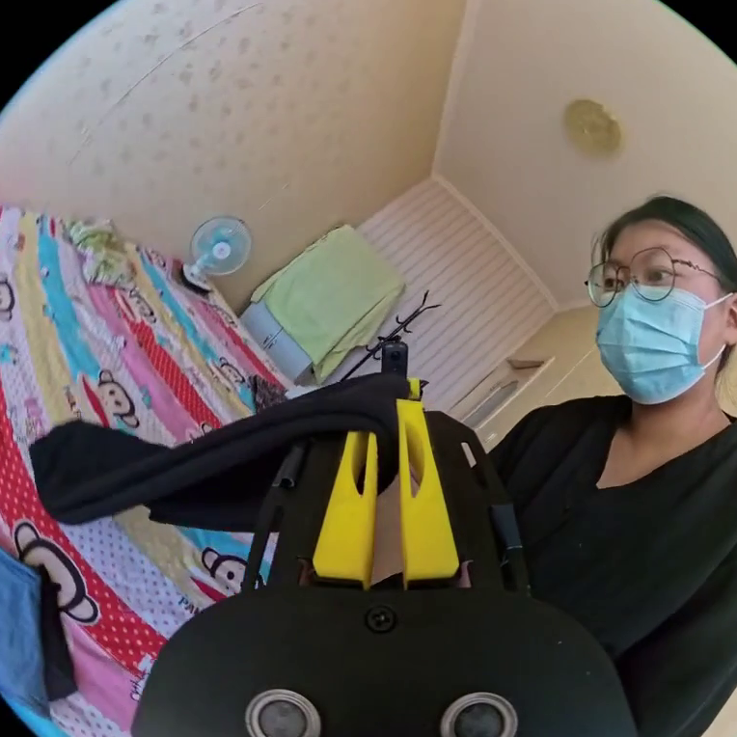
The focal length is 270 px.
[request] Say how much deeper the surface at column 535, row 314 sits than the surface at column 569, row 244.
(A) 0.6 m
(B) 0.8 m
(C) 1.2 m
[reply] B
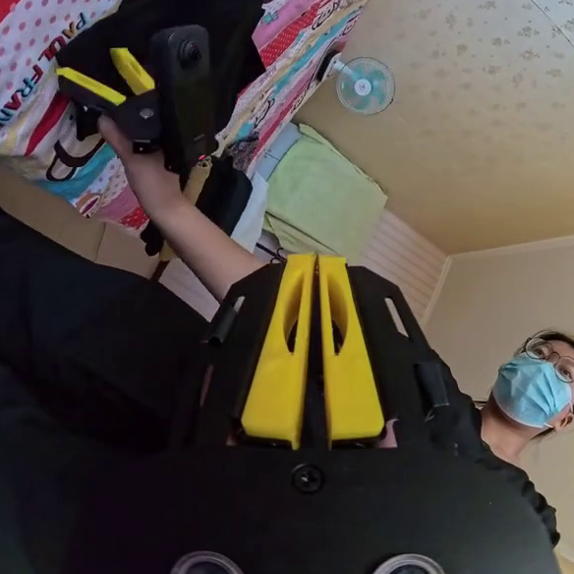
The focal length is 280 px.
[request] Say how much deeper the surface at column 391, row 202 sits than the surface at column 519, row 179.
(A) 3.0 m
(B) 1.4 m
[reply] B
